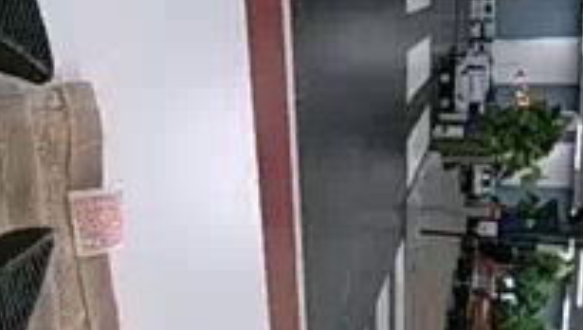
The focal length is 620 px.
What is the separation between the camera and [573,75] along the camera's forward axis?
14294 mm

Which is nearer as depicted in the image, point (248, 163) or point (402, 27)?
point (248, 163)

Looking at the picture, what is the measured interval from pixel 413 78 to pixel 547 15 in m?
9.04

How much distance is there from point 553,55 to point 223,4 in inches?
608.96

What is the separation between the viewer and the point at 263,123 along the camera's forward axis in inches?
105.84

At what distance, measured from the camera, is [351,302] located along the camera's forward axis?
14.568 feet

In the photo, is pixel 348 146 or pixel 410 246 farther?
pixel 410 246

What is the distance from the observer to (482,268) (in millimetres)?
13199

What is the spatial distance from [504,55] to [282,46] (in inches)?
513.88

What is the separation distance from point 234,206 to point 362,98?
4.19 meters

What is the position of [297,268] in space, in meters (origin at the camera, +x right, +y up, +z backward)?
(0.027, -0.540, -3.234)

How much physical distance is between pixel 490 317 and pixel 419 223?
546.2 centimetres

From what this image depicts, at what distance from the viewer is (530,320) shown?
35.786 ft

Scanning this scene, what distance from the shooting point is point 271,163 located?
9.216ft

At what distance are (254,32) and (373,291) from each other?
3.17m

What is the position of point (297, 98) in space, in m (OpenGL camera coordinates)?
(0.026, 0.340, -3.122)

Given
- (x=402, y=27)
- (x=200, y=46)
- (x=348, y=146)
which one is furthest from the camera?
(x=402, y=27)

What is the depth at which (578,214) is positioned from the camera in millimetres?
6128

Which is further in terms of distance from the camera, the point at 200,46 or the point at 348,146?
the point at 348,146

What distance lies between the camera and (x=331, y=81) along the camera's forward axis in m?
3.73

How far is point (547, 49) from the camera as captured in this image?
14416 millimetres

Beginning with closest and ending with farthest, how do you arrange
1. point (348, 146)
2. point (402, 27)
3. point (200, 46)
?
point (200, 46) < point (348, 146) < point (402, 27)

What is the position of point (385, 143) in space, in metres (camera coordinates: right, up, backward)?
(0.821, 0.191, -5.474)
